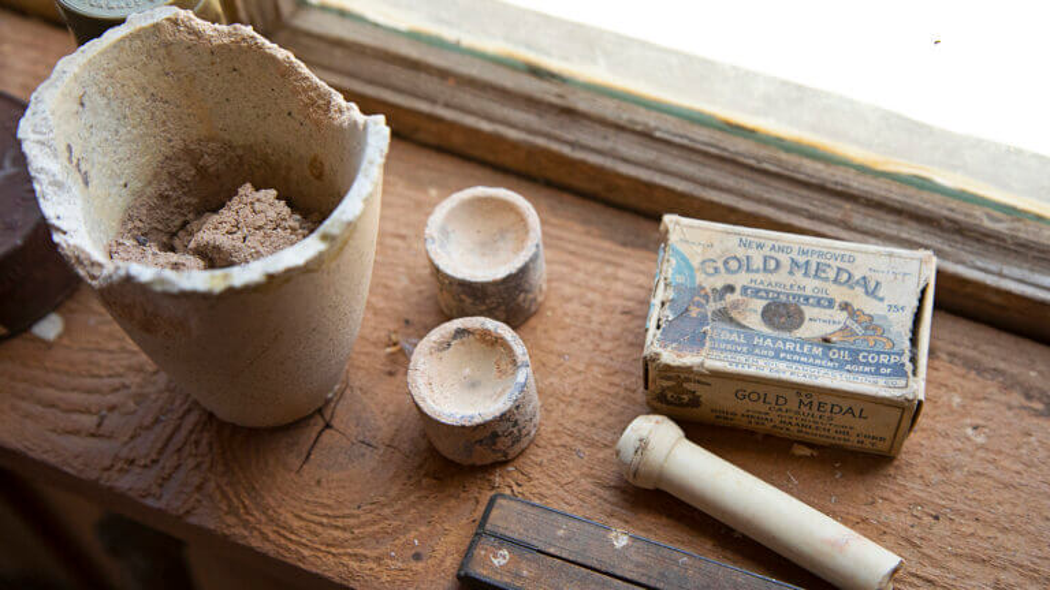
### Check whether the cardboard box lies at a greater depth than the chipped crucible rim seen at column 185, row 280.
yes

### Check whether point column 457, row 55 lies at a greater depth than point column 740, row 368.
yes

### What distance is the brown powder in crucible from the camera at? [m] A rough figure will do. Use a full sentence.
The z-distance from the camera to the brown powder in crucible is 0.32 meters.

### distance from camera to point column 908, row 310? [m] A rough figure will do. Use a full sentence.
From the viewpoint of this photo, point column 908, row 310 is 0.34 meters away.

